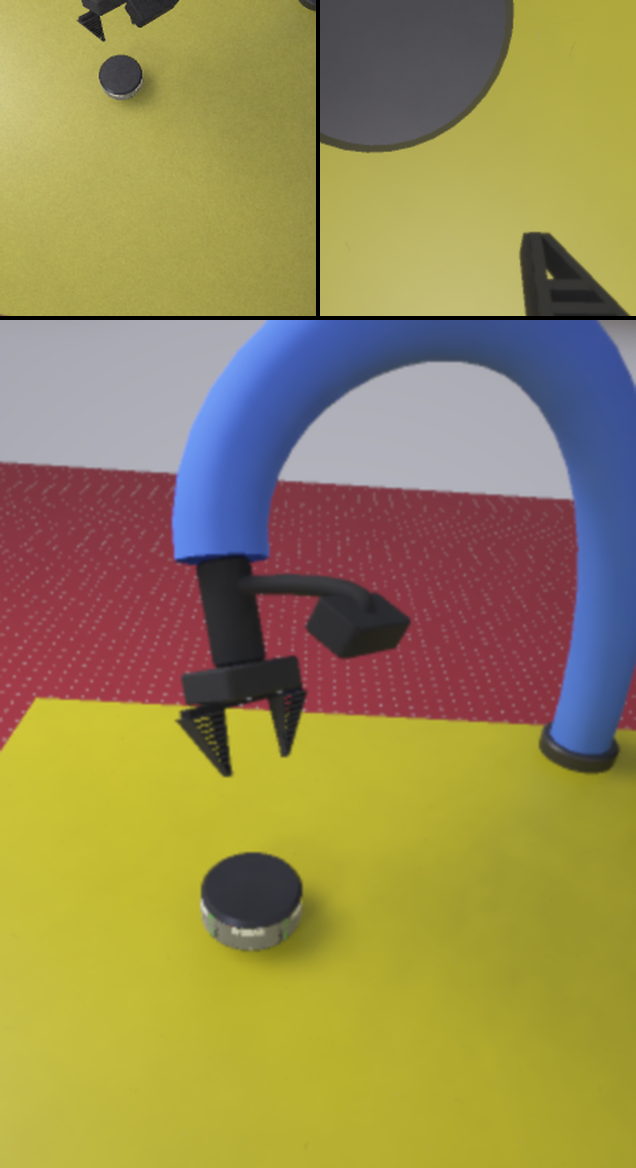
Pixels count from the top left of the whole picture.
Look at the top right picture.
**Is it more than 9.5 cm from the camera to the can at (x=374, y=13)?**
Yes

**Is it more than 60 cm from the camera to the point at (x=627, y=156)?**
No

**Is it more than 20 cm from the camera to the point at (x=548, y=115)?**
Yes

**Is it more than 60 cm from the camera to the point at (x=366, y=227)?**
No

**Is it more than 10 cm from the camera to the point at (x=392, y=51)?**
Yes

